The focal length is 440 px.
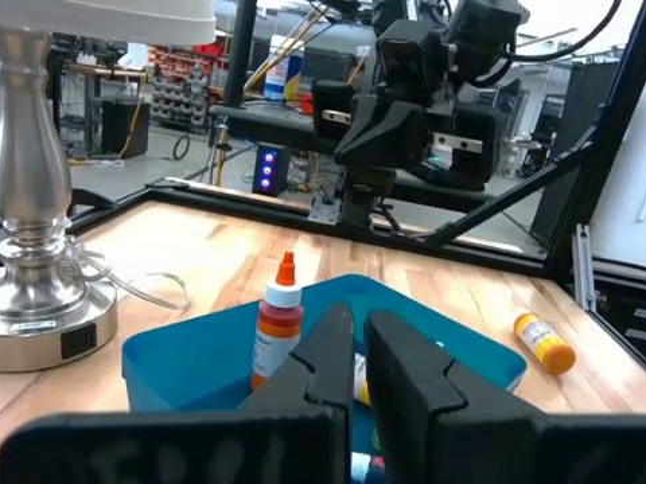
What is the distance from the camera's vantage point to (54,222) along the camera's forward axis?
1.229 feet

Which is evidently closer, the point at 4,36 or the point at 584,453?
the point at 584,453

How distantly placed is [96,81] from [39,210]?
409.9 cm

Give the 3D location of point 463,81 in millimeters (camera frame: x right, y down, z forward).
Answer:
(121, -138, 374)

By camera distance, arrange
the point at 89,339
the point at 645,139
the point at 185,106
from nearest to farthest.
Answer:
the point at 89,339, the point at 645,139, the point at 185,106

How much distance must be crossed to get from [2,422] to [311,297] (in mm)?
261

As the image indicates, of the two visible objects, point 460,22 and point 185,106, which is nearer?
point 460,22

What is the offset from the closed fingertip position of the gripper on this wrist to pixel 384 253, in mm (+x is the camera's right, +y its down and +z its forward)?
(109, 2, 741)

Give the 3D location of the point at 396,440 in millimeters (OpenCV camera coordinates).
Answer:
(13, 36, 78)

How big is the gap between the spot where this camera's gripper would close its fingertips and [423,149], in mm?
295

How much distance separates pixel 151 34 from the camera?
282 mm

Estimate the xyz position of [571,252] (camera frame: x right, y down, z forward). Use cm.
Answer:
(51.9, 2.1, 90.3)

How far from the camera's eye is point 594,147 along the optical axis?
812 millimetres

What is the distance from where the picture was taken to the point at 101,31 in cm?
25.5

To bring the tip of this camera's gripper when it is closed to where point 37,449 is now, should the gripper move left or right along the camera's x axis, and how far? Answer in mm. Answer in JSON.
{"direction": "left", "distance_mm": 34}

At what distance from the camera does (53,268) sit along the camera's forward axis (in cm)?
38.6

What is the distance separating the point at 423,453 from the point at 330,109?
1.387ft

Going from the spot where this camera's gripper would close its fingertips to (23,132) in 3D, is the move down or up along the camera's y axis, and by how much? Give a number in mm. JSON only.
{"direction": "up", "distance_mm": 104}

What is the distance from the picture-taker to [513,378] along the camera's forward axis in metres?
0.33

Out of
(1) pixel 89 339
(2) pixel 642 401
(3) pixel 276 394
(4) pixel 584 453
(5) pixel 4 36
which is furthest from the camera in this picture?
(2) pixel 642 401

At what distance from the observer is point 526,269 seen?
92.3 centimetres

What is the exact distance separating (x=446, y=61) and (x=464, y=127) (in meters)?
0.06

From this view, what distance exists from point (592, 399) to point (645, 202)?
3719 mm

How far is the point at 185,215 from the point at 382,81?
56.0 centimetres

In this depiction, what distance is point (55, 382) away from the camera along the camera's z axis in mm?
371

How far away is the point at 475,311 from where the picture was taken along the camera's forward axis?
68.0cm

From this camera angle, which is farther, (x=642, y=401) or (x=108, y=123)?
(x=108, y=123)
